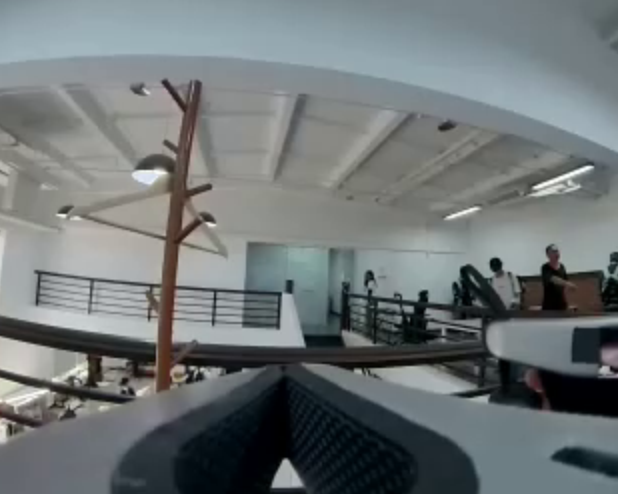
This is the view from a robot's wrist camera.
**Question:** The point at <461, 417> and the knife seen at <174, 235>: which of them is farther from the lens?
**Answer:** no knife in view

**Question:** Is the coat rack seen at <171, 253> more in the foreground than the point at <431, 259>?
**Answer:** yep

